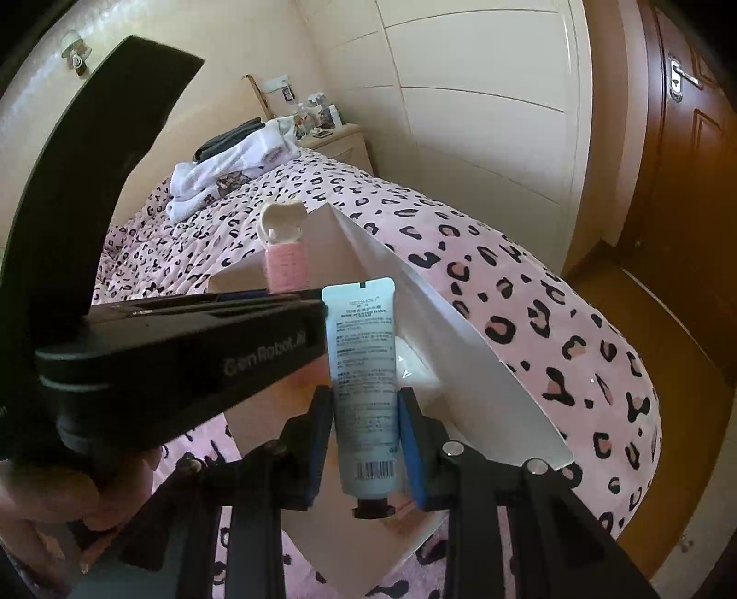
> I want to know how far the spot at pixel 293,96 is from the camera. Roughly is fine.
1354 mm from the camera.
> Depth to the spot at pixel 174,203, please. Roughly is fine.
Depth: 805 mm.
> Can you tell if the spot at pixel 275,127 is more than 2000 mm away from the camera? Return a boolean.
False
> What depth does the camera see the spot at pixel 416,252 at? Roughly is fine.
Depth: 363 mm.
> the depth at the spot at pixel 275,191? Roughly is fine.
The depth is 686 mm.
